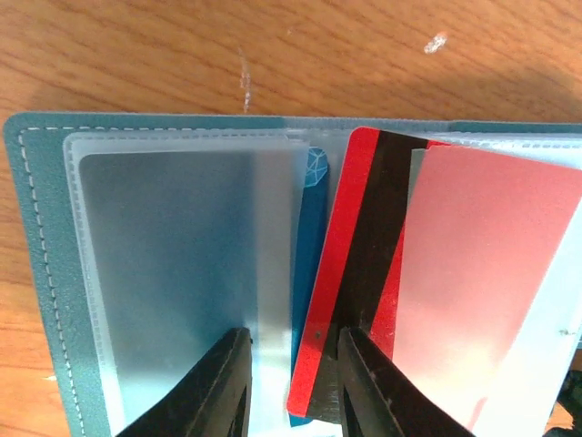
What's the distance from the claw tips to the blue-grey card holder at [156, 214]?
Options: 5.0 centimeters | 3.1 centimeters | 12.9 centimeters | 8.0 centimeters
5.0 centimeters
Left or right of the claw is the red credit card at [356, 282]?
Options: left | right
right
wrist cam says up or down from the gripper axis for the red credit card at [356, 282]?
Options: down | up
up
